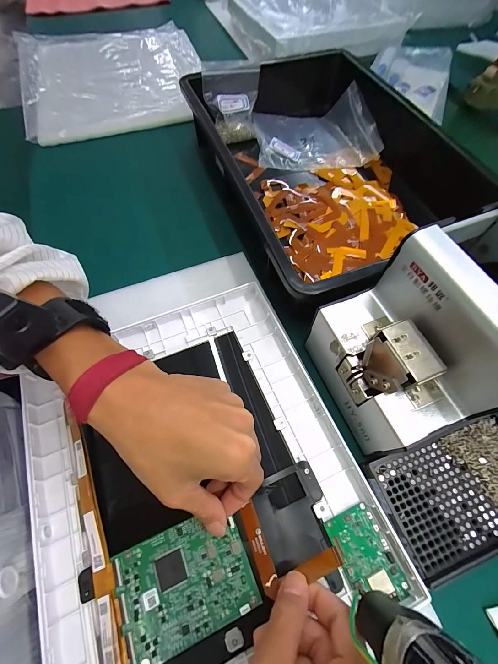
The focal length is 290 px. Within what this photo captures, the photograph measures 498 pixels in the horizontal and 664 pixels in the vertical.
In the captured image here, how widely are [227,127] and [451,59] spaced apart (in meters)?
0.545

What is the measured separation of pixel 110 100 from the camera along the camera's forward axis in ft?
1.715

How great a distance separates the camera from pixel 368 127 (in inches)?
17.79

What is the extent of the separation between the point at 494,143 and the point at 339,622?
32.64 inches

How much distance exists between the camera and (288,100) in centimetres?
50.6

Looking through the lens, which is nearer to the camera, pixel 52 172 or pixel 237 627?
pixel 237 627

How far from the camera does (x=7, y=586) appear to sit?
20.8 centimetres

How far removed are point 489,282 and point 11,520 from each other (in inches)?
15.20

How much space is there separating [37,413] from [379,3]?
41.10 inches

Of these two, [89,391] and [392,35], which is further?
[392,35]

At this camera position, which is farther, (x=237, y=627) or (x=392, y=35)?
(x=392, y=35)

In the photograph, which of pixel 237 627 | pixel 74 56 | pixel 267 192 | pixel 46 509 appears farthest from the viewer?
pixel 74 56

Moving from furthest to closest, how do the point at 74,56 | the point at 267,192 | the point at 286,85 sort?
the point at 74,56, the point at 286,85, the point at 267,192

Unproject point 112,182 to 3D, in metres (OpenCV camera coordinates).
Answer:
(-0.273, -0.299, 0.570)

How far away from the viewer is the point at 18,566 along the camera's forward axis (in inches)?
8.80

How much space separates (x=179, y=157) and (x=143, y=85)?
0.150 m

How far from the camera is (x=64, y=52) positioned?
59.3 centimetres

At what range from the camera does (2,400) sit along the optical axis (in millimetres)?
287

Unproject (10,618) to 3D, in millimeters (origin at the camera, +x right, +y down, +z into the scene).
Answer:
(-172, 206, 205)

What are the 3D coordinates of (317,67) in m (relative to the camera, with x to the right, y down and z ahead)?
(0.113, -0.432, 0.466)

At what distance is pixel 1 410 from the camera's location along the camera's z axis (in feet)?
0.926

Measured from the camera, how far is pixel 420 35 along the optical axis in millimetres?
664

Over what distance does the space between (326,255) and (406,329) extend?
0.593 ft
